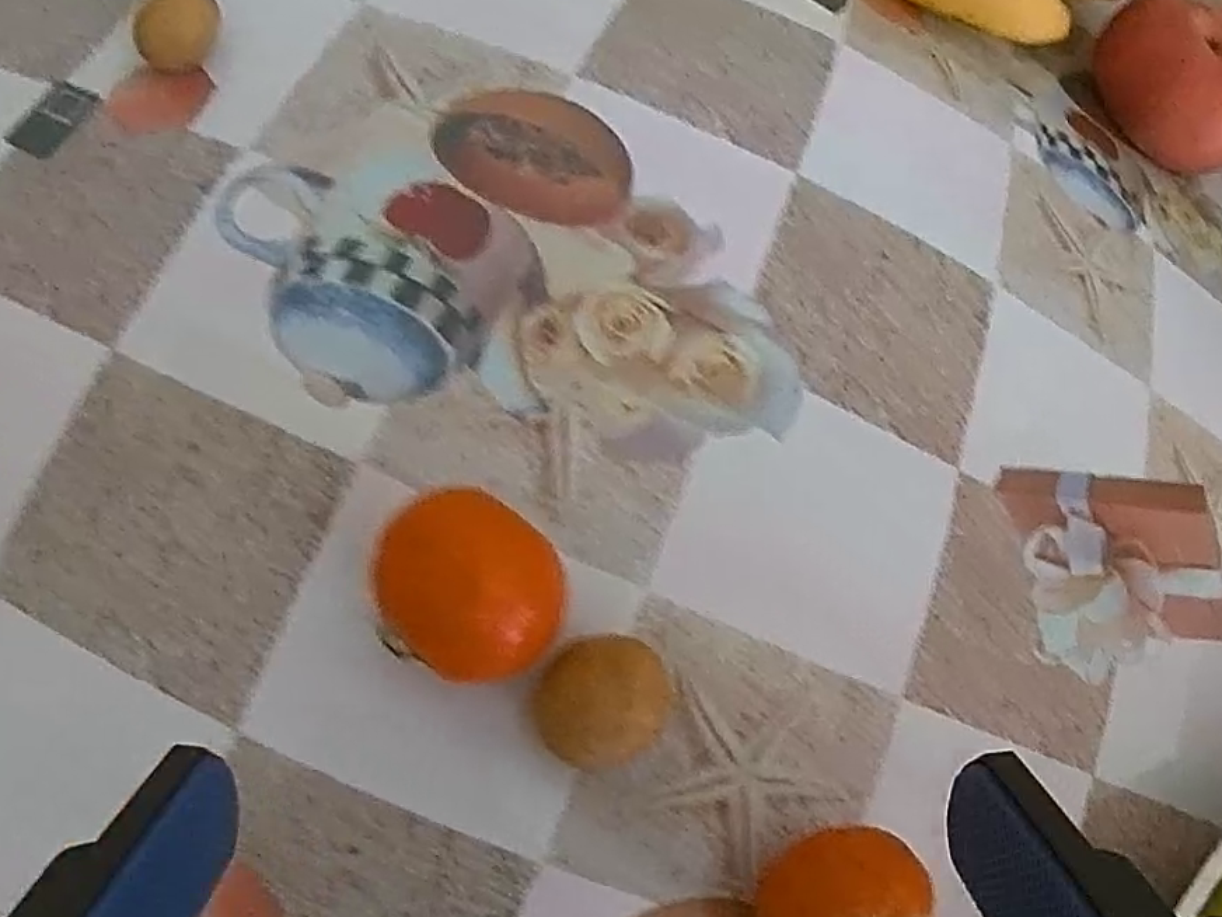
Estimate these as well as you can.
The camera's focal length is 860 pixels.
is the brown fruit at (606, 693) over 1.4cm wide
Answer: Yes.
